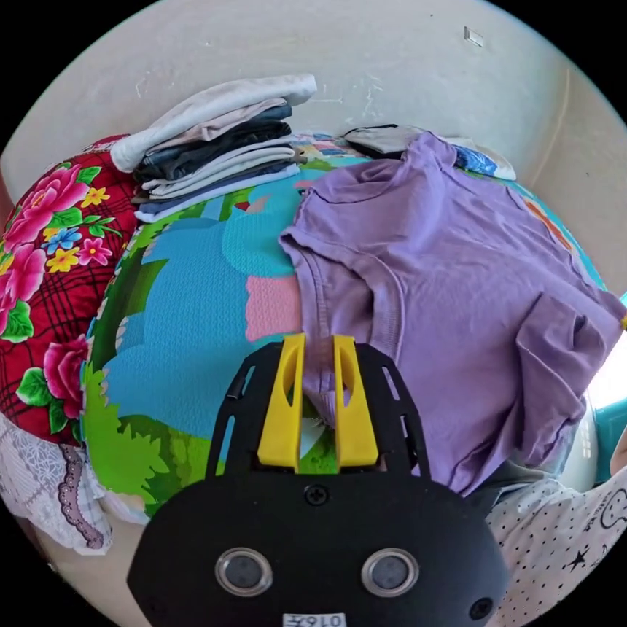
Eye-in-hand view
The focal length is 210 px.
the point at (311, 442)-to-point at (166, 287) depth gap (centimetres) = 9.6
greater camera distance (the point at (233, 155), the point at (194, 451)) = point at (233, 155)
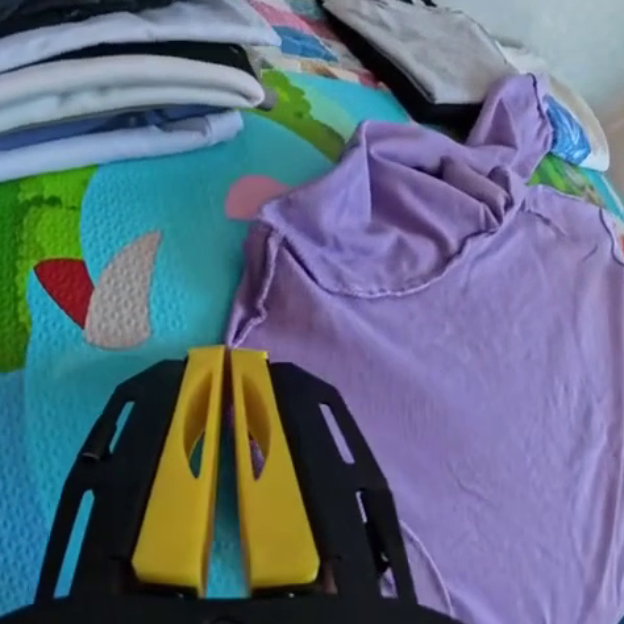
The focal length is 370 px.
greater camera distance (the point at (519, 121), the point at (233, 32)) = point at (519, 121)
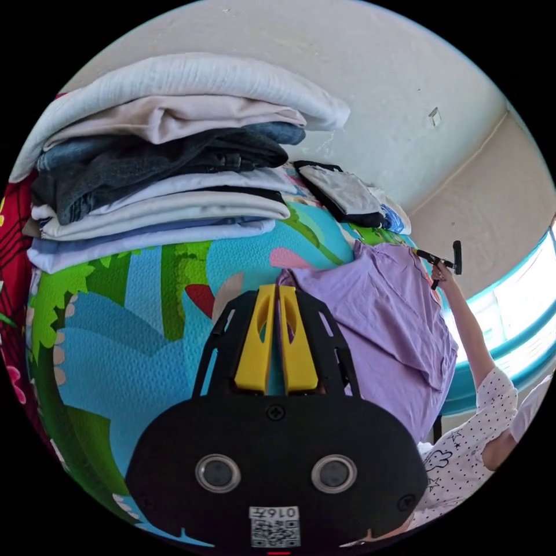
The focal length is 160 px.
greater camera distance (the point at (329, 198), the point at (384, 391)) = point at (329, 198)
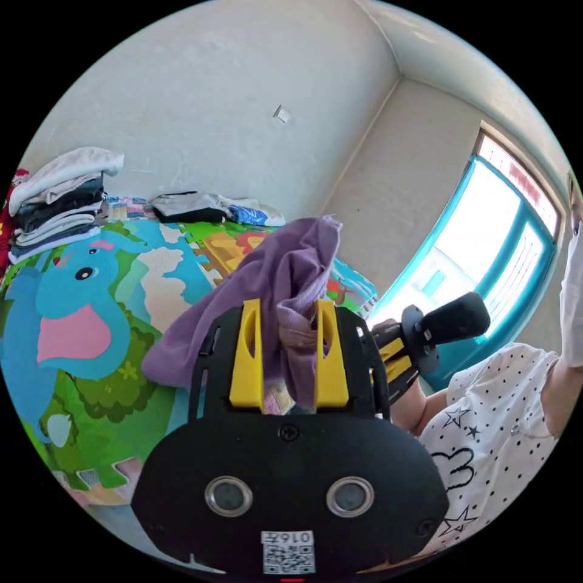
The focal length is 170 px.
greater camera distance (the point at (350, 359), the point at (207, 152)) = point at (207, 152)
